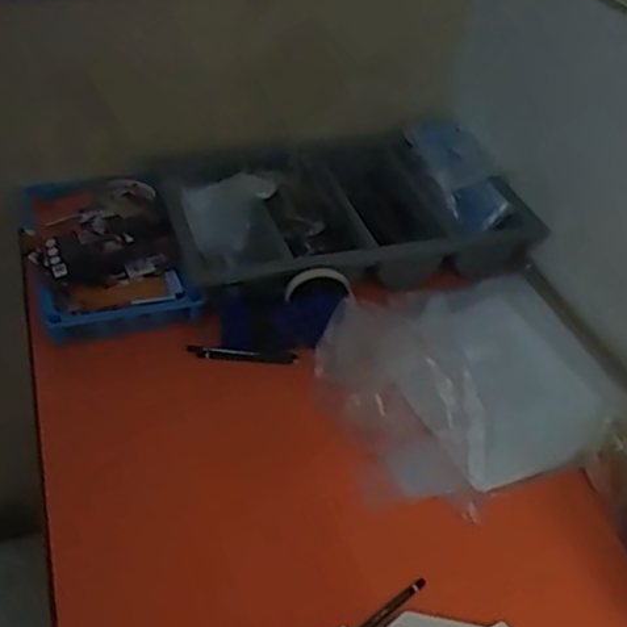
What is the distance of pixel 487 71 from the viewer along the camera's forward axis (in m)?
1.16

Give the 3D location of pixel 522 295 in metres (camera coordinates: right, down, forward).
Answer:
(0.280, -0.025, 1.024)

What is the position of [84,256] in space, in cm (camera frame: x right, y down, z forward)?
(-30.5, -7.6, 99.1)

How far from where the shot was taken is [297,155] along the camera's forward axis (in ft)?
3.69

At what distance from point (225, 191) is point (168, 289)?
193 millimetres

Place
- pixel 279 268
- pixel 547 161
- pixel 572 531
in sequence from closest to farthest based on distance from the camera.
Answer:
pixel 572 531, pixel 279 268, pixel 547 161

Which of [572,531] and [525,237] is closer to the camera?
[572,531]

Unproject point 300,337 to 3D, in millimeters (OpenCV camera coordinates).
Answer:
(-17, 29, 942)

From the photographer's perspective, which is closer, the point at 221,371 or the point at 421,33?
the point at 221,371

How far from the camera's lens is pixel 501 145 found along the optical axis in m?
1.18

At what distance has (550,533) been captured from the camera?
0.81 metres

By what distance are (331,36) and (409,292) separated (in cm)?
37.6

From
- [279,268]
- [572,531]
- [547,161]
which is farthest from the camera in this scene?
[547,161]

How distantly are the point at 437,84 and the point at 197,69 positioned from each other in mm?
414

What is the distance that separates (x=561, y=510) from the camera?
31.64 inches

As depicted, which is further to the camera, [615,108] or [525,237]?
[525,237]

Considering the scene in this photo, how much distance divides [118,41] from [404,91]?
475mm

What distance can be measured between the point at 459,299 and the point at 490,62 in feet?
1.27

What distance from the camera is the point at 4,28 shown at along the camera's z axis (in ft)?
3.21

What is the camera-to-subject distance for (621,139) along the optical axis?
95.5cm

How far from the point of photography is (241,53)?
1.06m

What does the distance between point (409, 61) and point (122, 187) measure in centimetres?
49.3

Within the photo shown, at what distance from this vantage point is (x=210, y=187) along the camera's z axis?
1.12 m
